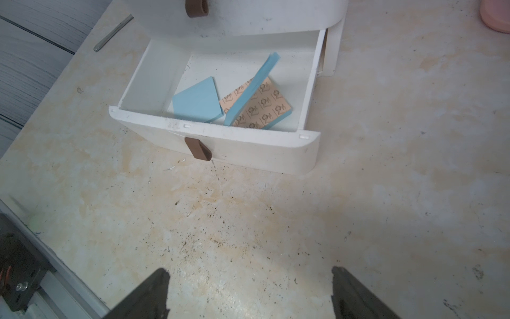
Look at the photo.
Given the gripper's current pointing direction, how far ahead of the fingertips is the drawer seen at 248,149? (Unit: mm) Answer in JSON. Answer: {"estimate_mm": 109}
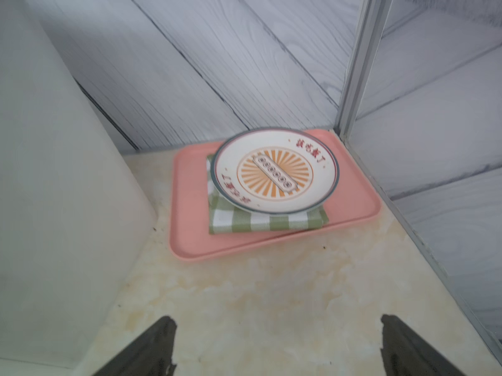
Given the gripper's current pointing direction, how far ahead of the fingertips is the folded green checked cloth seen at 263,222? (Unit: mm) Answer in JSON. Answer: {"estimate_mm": 167}
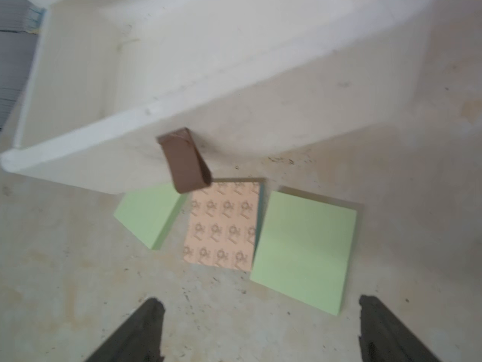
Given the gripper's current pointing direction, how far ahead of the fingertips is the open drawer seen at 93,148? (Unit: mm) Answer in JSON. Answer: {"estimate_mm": 65}
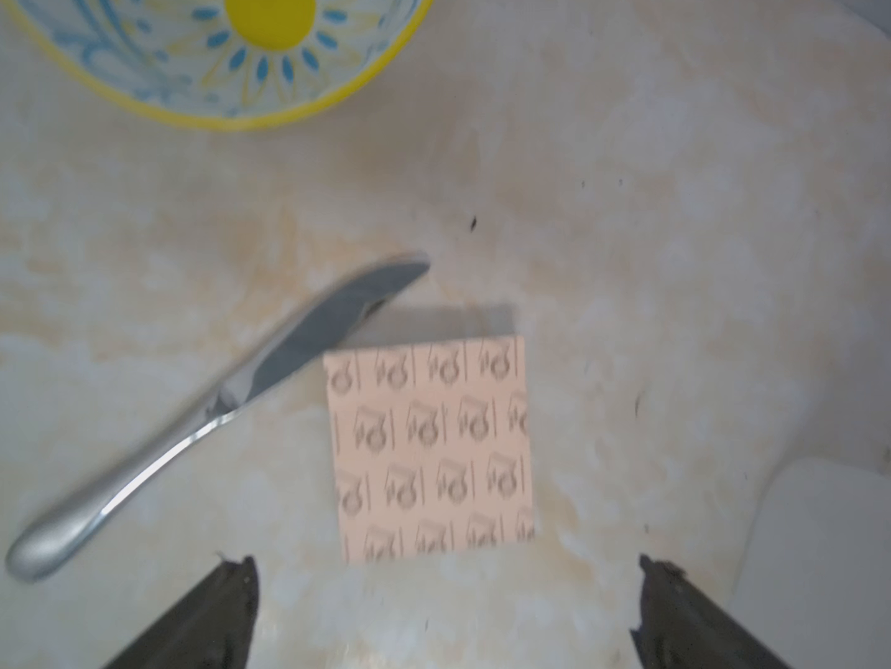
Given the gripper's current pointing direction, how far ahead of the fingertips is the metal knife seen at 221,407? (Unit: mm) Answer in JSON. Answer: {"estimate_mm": 71}
